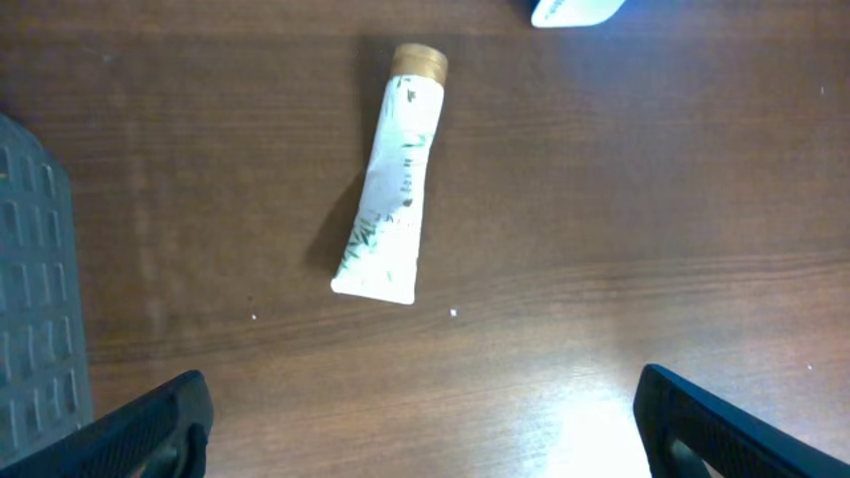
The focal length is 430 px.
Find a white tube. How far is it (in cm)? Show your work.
Position in the image: (392, 186)
Edges: (371, 297), (413, 44)
Apparent size = sqrt((413 - 371)**2 + (297 - 44)**2) = 256 px
Physical size ~ 21.0 cm
Depth = focal length * physical size / apparent size = 430 * 21.0 / 256 = 35.3 cm
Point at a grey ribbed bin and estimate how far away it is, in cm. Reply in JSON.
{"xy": [32, 292], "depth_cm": 25.3}
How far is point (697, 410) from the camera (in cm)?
7.4
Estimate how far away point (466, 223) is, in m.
0.404
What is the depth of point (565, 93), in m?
0.432
